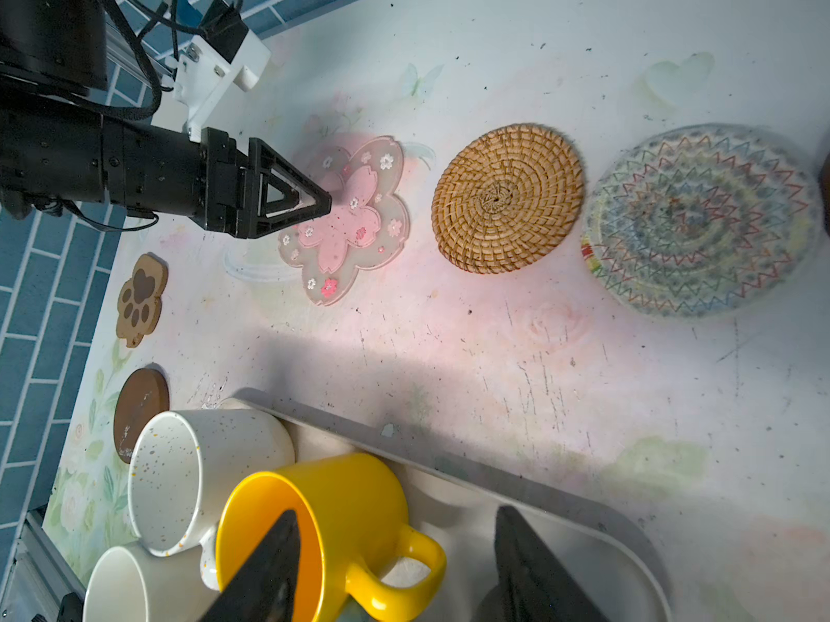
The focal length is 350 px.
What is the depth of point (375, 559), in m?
0.199
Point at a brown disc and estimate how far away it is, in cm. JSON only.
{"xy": [143, 398], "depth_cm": 44.0}
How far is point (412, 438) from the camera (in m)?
0.264
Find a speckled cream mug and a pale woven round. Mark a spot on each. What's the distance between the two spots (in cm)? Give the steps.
Speckled cream mug: pixel (175, 465), depth ≈ 29.0 cm
Pale woven round: pixel (510, 188), depth ≈ 25.8 cm
Difference across the image ≈ 33.5 cm
Depth difference = 29.0 − 25.8 = 3.2 cm
Total distance = √(difference across the image² + depth difference²) = √(33.5² + 3.2²) = 33.7 cm
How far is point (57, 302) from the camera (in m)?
0.570
